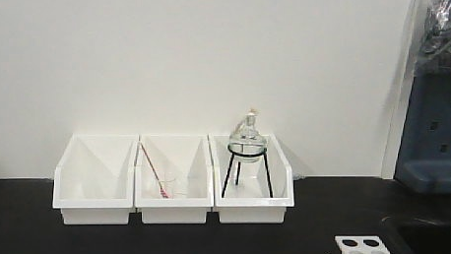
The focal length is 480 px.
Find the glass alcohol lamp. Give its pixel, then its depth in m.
(244, 143), 1.027 m
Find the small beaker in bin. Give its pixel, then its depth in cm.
(162, 186), 107.1 cm
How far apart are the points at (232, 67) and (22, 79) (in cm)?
46.6
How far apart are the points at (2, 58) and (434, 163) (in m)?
1.004
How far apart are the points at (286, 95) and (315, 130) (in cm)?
11.1
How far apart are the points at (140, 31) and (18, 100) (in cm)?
31.9
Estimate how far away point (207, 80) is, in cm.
107.2
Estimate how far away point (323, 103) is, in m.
1.099
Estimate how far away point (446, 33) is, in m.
0.957
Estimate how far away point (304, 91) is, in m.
1.084
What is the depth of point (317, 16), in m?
1.028
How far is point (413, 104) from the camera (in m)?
1.075
